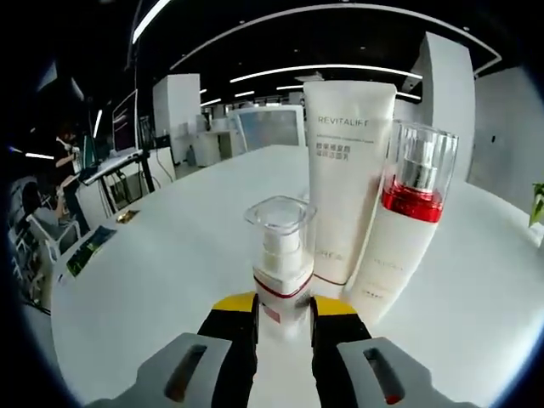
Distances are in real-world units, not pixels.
[request] I'd like to know the distance between pixel (325, 223) and pixel (202, 291).
[reply] about 15.2 centimetres
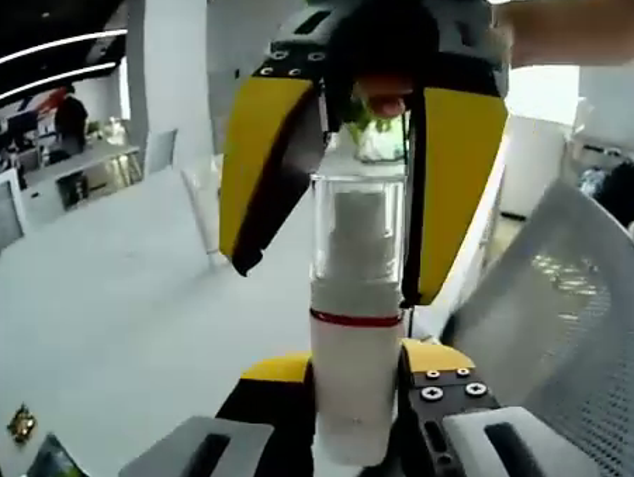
[request] I'd like to know the distance between pixel (477, 51) and pixel (245, 223).
[reply] about 8.0 centimetres
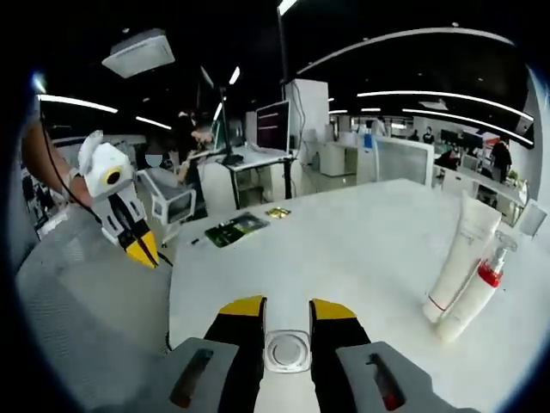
[request] I'd like to know the distance between pixel (424, 169) and pixel (305, 98).
[reply] about 414.1 centimetres
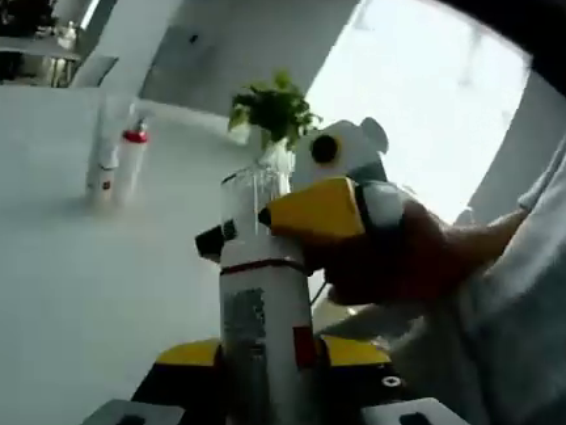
[request] I'd like to know the distance between pixel (49, 286) and pixel (265, 76).
[reply] about 280.0 centimetres
